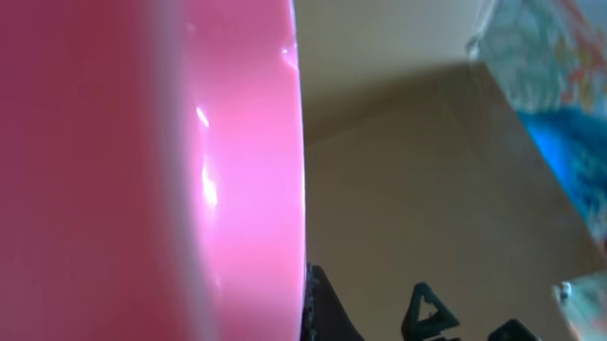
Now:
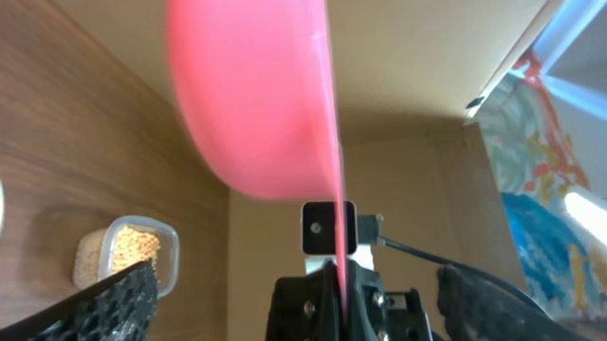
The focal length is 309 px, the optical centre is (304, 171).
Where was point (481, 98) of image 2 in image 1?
[477, 35]
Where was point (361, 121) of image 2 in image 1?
[370, 96]
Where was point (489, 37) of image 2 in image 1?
out of view
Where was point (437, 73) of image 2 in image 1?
[426, 33]
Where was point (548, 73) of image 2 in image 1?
out of view
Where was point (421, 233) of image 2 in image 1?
[454, 181]
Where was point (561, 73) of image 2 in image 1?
out of view
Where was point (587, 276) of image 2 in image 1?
out of view
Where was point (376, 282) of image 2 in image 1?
moved
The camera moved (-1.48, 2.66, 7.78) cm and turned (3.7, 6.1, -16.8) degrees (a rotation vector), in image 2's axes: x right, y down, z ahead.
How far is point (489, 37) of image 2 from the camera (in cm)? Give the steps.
In image 1: out of view, so can't triangulate
Depth ≈ 57.3 cm
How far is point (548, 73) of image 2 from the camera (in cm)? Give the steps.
In image 1: out of view, so can't triangulate
Depth ≈ 259.2 cm
